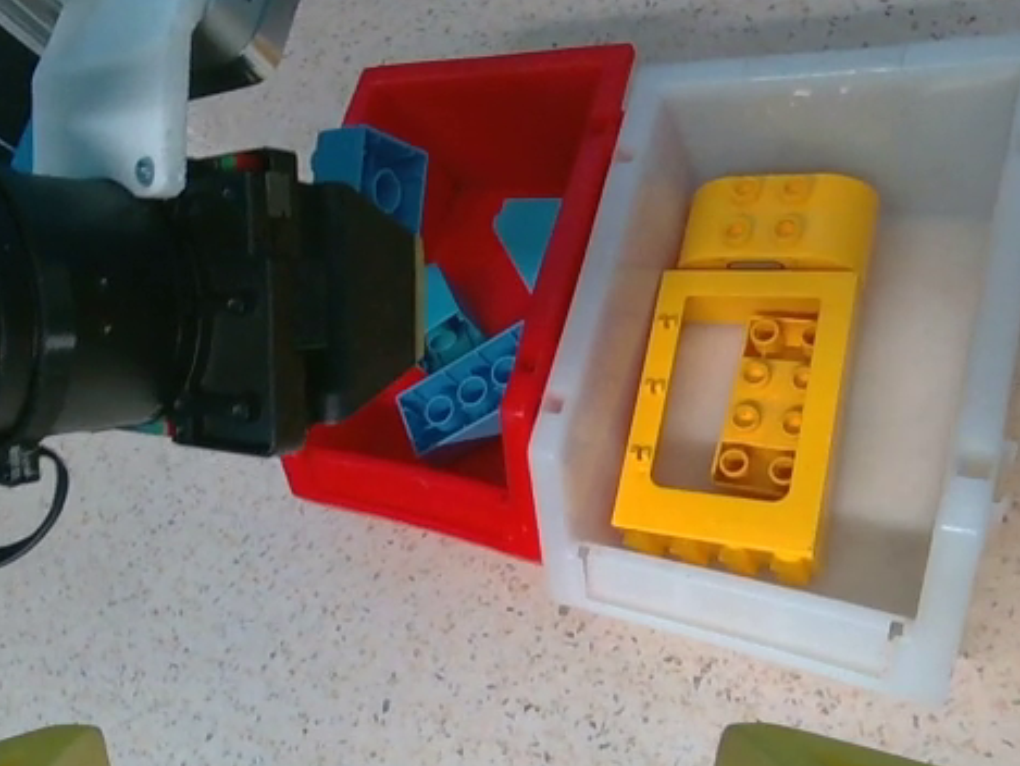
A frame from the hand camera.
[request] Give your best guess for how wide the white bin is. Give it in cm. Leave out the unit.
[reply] 12.2
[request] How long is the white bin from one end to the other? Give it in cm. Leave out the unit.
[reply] 18.4
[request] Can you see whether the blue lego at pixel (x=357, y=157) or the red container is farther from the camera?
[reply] red container
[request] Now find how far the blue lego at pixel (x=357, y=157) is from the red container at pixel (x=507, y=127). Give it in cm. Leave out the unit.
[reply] 12.6
